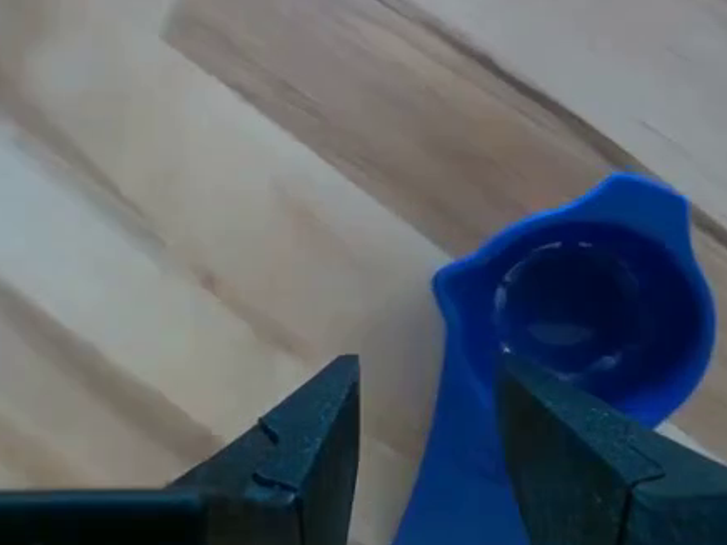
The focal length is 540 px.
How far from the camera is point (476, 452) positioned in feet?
0.410

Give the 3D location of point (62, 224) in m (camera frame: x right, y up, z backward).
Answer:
(-0.085, 0.014, -0.156)

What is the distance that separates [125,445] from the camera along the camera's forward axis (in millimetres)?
172

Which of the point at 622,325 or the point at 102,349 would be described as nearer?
the point at 622,325

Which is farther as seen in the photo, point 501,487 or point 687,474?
point 501,487

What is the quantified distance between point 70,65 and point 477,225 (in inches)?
4.48

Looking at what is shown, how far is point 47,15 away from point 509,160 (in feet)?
0.405

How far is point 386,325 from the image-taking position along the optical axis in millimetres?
144

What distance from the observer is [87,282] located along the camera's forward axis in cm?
15.9

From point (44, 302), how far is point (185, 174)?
0.063 meters

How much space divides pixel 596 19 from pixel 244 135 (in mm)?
87

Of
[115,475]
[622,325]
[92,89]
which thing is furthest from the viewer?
[115,475]

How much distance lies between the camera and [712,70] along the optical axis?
115 millimetres

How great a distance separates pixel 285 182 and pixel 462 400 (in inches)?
2.74

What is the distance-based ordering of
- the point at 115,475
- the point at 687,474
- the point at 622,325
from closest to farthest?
1. the point at 687,474
2. the point at 622,325
3. the point at 115,475

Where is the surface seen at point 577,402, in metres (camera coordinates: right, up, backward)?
(0.032, -0.020, -0.080)

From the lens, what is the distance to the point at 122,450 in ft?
0.565

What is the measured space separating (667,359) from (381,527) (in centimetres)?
9.6

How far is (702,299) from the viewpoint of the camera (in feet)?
0.344

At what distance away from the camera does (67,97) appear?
0.147 meters

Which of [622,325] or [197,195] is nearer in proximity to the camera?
[622,325]

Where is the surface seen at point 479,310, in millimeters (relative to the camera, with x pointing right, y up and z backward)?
(26, -9, -119)

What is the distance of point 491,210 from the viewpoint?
132 millimetres
